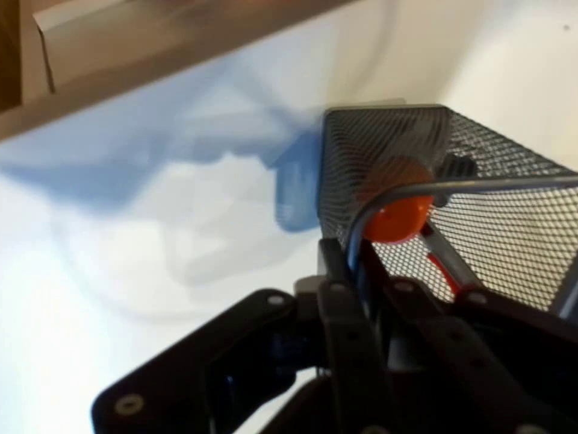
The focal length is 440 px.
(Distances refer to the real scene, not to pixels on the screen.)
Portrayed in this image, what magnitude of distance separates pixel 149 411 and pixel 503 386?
0.065m

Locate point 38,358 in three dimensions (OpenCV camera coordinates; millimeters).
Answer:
(-139, 78, 238)

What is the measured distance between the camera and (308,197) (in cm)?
26.7

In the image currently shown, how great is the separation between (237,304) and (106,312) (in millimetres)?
156

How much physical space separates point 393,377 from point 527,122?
295mm

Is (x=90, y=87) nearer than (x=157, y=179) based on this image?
Yes

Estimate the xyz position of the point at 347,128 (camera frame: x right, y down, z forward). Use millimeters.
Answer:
(29, -44, 221)

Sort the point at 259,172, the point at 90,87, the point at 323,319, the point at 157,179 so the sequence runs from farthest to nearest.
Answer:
the point at 259,172, the point at 157,179, the point at 90,87, the point at 323,319

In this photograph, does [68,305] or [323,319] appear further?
[68,305]

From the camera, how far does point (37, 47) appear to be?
330mm

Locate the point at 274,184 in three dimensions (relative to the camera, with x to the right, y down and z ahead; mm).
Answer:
(-9, -18, 250)

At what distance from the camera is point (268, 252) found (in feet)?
0.907

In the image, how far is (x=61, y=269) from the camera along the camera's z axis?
216 millimetres

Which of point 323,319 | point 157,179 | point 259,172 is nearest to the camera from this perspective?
point 323,319

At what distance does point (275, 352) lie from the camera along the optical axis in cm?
12.0

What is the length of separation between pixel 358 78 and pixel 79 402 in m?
0.256

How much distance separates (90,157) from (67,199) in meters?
0.023

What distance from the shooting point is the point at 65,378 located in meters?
0.254

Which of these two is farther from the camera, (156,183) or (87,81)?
(156,183)

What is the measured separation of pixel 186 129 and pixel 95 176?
0.047 meters

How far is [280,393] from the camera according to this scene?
12.3cm

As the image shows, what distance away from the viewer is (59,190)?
0.195m

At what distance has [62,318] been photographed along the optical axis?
0.231 meters
